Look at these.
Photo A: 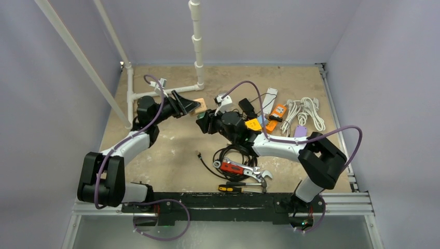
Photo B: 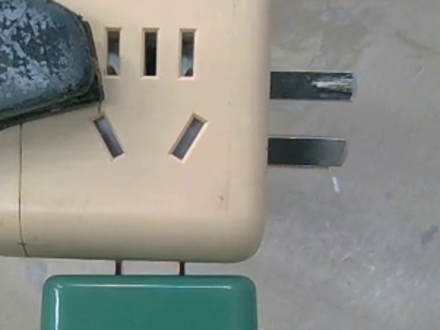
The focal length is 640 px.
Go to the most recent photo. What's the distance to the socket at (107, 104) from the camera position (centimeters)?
around 11.6 cm

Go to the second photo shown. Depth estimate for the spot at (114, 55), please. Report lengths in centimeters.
around 11.9 cm

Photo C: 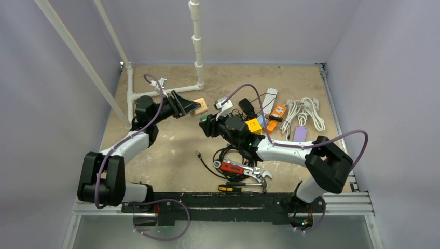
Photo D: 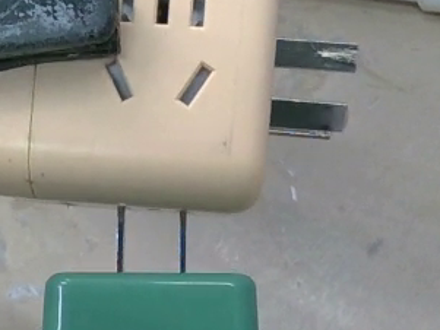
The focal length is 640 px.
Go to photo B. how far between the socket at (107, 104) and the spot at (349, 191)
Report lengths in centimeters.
around 22.7 cm

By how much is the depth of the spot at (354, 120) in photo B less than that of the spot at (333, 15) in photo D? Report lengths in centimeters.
7.6 cm

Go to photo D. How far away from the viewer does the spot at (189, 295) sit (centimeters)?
around 11.3 cm

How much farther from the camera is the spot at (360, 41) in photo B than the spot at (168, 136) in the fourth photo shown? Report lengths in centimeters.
25.0 cm

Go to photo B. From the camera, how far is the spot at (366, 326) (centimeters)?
around 28.6 cm

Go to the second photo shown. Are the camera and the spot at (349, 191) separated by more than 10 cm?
yes

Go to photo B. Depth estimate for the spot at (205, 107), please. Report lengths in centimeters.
around 11.7 cm

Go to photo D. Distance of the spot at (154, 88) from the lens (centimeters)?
around 12.3 cm

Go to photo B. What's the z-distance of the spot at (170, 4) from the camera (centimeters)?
around 11.9 cm

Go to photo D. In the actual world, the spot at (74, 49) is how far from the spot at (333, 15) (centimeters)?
around 32.7 cm

